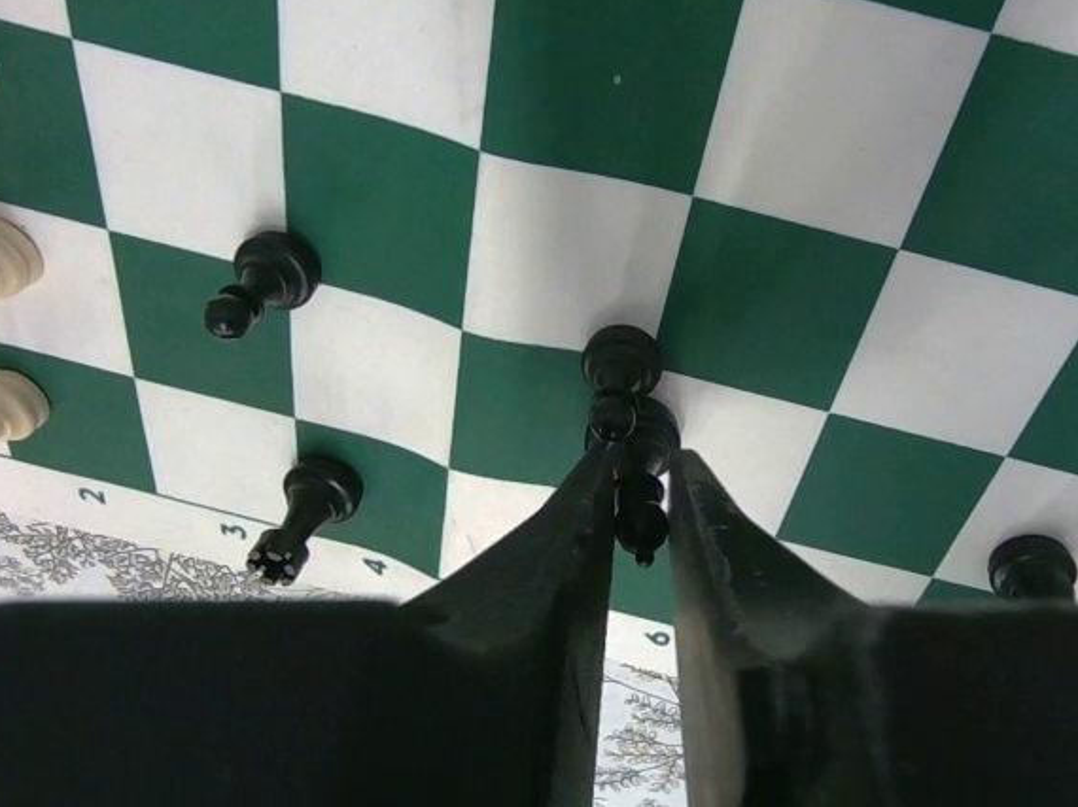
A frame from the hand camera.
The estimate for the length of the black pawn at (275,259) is 2.2cm.
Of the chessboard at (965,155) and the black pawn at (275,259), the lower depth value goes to the chessboard.
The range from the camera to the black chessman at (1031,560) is 17.2cm.
